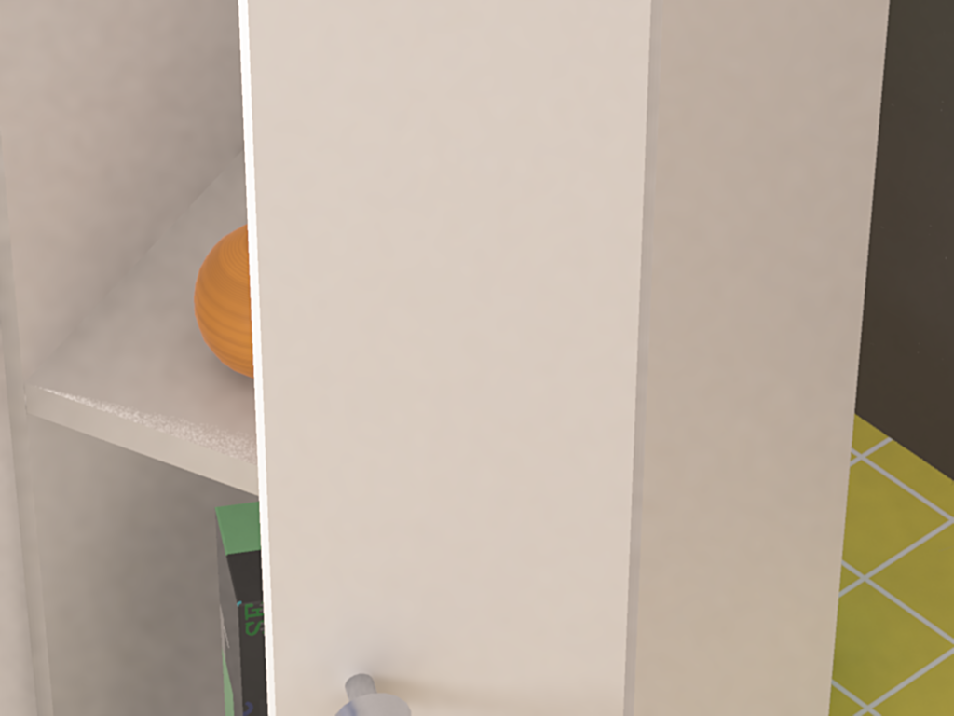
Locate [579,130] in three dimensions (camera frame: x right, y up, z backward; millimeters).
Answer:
(31, 69, -1225)

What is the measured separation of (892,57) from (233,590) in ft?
1.997

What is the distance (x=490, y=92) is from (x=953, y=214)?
83.5 centimetres

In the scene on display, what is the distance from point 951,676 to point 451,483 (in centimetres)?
52.7

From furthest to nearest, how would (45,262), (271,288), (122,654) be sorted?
(122,654), (45,262), (271,288)

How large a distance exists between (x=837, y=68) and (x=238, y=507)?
1.019ft

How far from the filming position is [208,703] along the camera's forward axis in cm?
170.7

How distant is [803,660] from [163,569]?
0.261m

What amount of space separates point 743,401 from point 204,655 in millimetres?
362

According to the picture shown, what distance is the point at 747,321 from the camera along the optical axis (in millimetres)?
1389

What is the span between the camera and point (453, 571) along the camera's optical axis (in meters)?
1.330

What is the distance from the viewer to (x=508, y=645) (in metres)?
1.358

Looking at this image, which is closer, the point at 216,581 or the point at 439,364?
the point at 439,364

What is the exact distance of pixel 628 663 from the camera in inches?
54.90

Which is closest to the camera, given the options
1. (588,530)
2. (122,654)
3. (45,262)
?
(588,530)

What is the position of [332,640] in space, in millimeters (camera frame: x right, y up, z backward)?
(-48, -94, -1337)

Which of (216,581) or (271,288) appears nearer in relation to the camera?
(271,288)

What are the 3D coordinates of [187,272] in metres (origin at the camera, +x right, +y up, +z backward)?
(-0.109, 0.032, -1.511)

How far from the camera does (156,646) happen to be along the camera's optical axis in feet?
5.383

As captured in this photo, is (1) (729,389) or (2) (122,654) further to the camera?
(2) (122,654)

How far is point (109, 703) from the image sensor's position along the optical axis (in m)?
1.615

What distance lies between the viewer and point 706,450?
4.565ft

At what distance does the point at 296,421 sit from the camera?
127.2 centimetres
